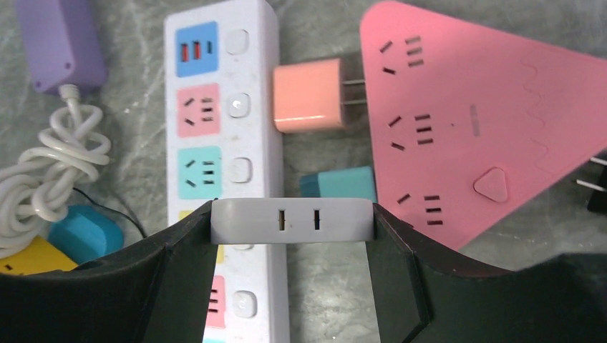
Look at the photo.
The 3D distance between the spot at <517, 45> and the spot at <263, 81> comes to 5.4 inches.
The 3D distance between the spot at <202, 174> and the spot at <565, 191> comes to 8.5 inches.
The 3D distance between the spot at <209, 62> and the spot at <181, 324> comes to 6.5 inches.
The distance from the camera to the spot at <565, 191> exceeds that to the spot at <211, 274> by 1.8 inches.
